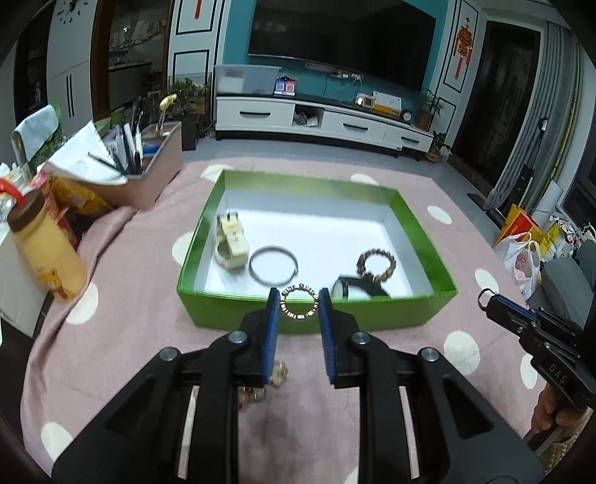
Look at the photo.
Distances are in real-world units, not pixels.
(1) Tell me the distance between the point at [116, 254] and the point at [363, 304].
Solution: 0.32 metres
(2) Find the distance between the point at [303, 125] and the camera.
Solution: 1.71 metres
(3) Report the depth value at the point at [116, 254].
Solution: 0.25 metres
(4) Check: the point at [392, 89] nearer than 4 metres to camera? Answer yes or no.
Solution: yes
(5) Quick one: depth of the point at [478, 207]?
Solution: 1.65 metres
